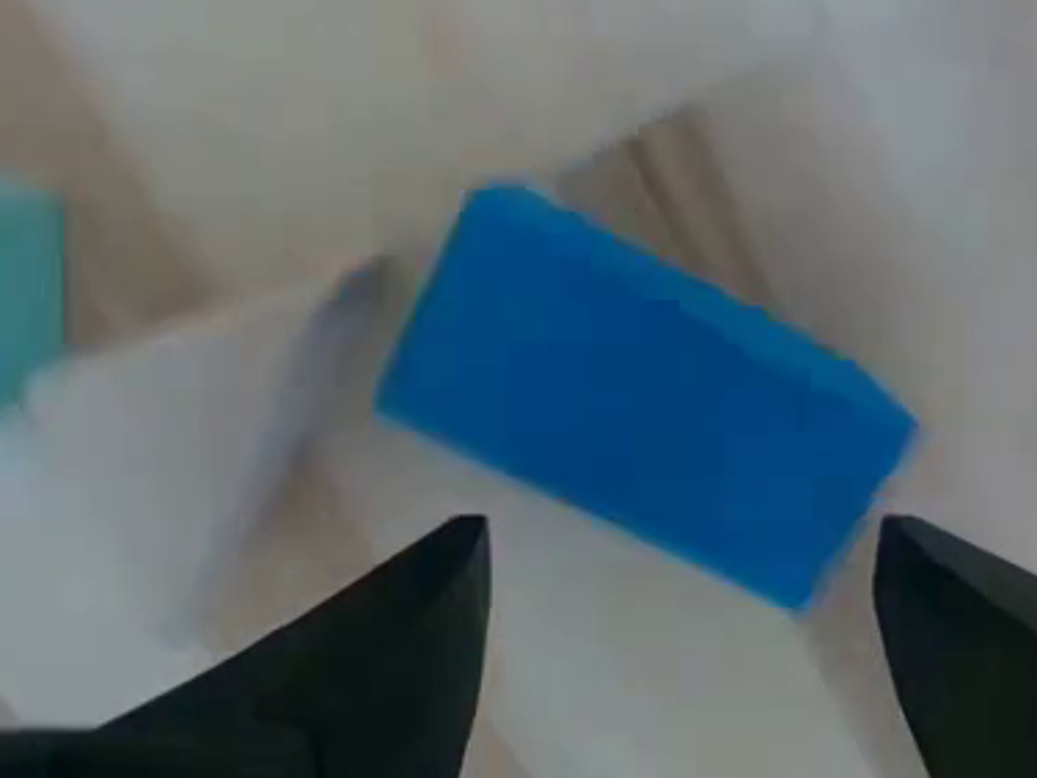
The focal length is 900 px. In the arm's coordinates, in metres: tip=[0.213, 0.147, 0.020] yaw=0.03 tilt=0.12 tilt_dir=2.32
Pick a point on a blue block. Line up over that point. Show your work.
Blue block: at (587, 369)
Where the gripper would land: (688, 548)
Offset right in the image ≈ -0.013 m
Offset up in the image ≈ 0.022 m
Image right, in the arm's axes = (cos(yaw), sin(yaw)) = (cos(0.03), sin(0.03)) = (1.000, 0.030)
Image up, in the arm's axes = (-sin(yaw), cos(yaw)) = (-0.030, 1.000)
Move = offset right × image right + offset up × image up = -0.013 × (1.000, 0.030) + 0.022 × (-0.030, 1.000) = (-0.014, 0.022) m
New position = tip + move = (0.213, 0.147) + (-0.014, 0.022) = (0.199, 0.169) m
Distance to move = √((-0.014)² + 0.022²) = 0.026 m
Lined up before moving (within 0.02 m)? 0.026 ≥ 0.02, so no
